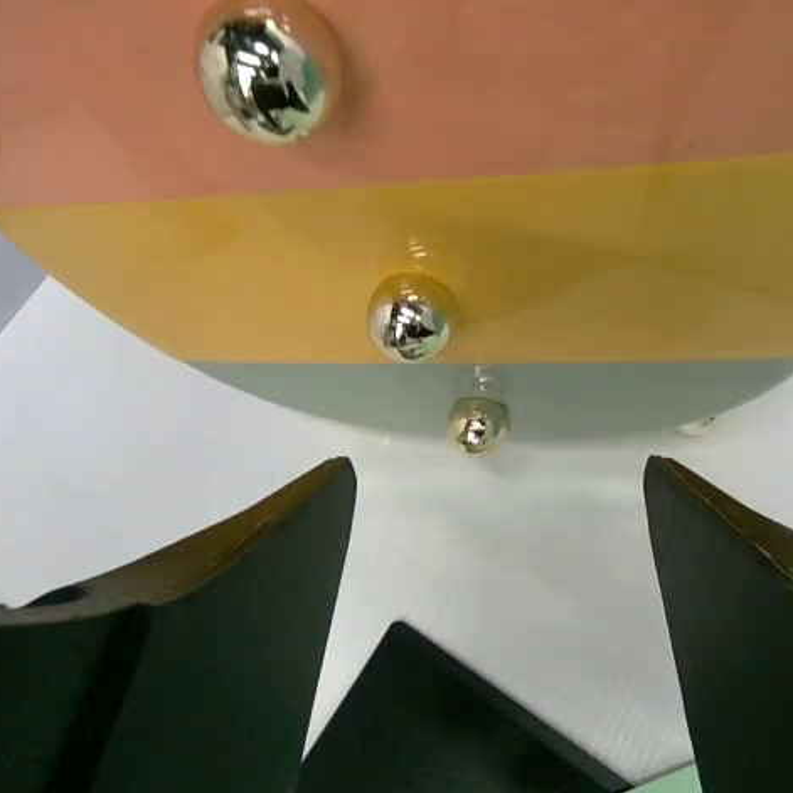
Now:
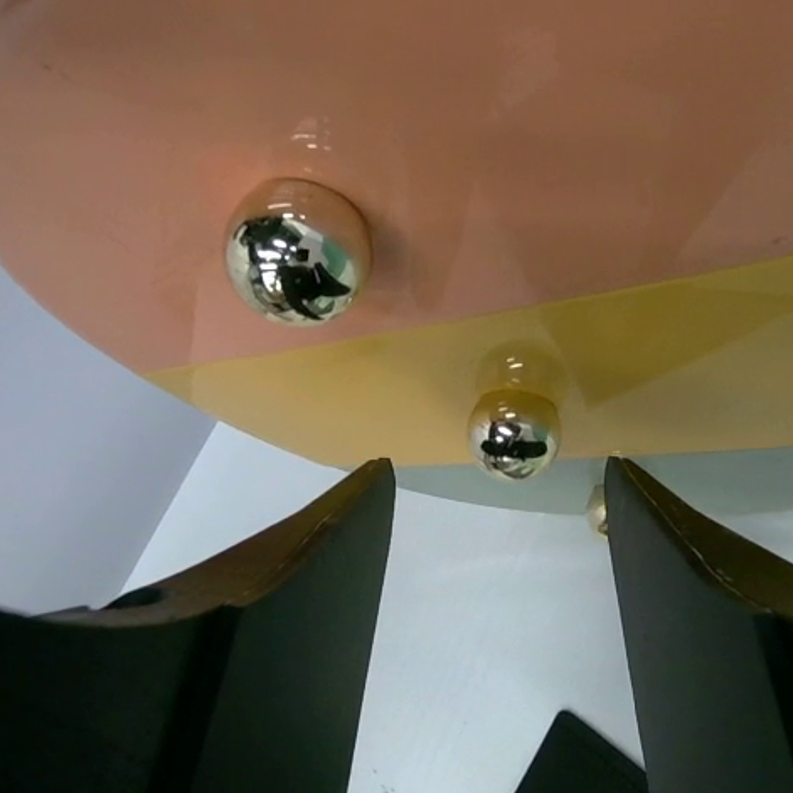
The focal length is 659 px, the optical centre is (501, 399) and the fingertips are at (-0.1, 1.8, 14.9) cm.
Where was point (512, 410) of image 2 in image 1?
[415, 293]
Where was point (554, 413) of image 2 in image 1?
[453, 302]
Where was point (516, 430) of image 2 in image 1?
[417, 312]
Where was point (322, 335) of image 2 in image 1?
[231, 181]
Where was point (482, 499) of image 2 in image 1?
[326, 410]
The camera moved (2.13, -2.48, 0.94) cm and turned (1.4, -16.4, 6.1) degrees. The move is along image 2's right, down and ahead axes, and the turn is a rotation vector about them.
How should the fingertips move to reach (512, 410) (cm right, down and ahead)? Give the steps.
Same point in image 1: (415, 293)
Lens distortion: small
Without the rotation = (415, 293) rotated by (-1.4, 16.4, -6.1) degrees = (595, 309)
Parallax in y = 309 - 410 = -101 px
Pixels from centre = 309 - 399 = -90 px
Depth = (focal length * move down - pixels from centre * move ahead) / parallax = (659 * (-2.48) - (-90) * 0.94) / (-101) = (-1634.32 - (-84.6)) / (-101) = -1549.72 / (-101) = 15.3 cm
Right of the camera = (x - centre x) * depth / focal length = (512 - 501) * 15.3 / 659 = 0.3 cm
Down from the camera = (y - centre y) * depth / focal length = (410 - 399) * 15.3 / 659 = 0.3 cm
From the fingertips = (right, down, depth) - fingertips = (0.3, 0.3, 15.3) - (-0.1, 1.8, 14.9) = (0.4, -1.5, 0.4) cm
Between the fingers? maybe
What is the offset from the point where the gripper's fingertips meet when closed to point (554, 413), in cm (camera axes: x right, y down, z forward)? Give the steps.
Same point in image 1: (453, 302)
Lens distortion: small
Without the rotation = (453, 302) rotated by (-1.4, 16.4, -6.1) degrees = (634, 312)
Parallax in y = 312 - 413 = -101 px
Pixels from centre = 312 - 399 = -87 px
Depth = (focal length * move down - pixels from centre * move ahead) / parallax = (659 * (-2.48) - (-87) * 0.94) / (-101) = (-1634.32 - (-81.78)) / (-101) = -1552.54 / (-101) = 15.4 cm
Right of the camera = (x - centre x) * depth / focal length = (554 - 501) * 15.4 / 659 = 1.2 cm
Down from the camera = (y - centre y) * depth / focal length = (413 - 399) * 15.4 / 659 = 0.3 cm
From the fingertips = (right, down, depth) - fingertips = (1.2, 0.3, 15.4) - (-0.1, 1.8, 14.9) = (1.3, -1.5, 0.5) cm
Between the fingers? maybe
